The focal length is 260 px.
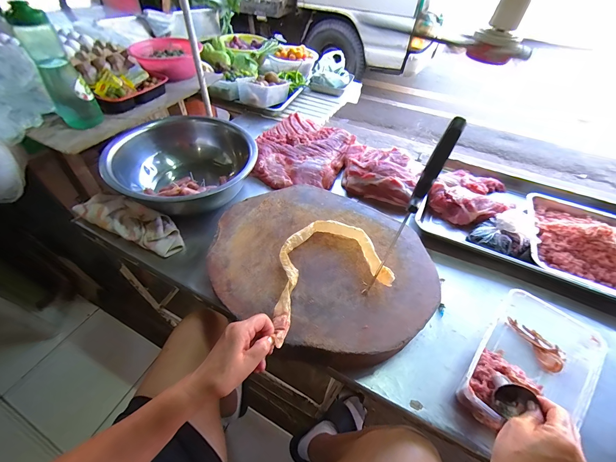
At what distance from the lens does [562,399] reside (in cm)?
46.1

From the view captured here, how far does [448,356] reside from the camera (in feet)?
1.716

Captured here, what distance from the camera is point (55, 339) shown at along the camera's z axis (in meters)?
1.095

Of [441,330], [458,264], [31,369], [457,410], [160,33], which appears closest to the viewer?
[457,410]

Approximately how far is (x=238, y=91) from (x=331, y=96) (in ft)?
1.497

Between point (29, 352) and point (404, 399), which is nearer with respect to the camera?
point (404, 399)

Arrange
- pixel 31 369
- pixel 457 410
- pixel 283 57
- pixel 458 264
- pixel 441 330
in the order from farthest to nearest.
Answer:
pixel 283 57 → pixel 31 369 → pixel 458 264 → pixel 441 330 → pixel 457 410

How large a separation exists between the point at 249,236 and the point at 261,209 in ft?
0.273

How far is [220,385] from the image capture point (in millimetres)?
327

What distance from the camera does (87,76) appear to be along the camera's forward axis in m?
0.770

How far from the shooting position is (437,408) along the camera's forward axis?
1.511 ft

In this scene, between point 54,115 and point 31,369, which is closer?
point 54,115

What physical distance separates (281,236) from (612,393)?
693 mm

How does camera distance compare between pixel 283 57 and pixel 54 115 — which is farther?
pixel 283 57

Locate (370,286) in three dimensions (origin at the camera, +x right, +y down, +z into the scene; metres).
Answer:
(0.120, 0.106, 0.502)

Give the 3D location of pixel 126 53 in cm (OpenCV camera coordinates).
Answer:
(-58.6, -57.2, 85.1)

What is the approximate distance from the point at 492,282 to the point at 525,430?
15.02 inches

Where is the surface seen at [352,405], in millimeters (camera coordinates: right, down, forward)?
(142, 556, 841)

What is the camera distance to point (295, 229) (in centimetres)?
59.3

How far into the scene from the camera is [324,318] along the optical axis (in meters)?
0.459

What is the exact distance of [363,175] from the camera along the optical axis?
78.2 cm

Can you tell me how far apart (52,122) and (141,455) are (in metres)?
0.853

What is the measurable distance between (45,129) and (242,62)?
0.845 metres
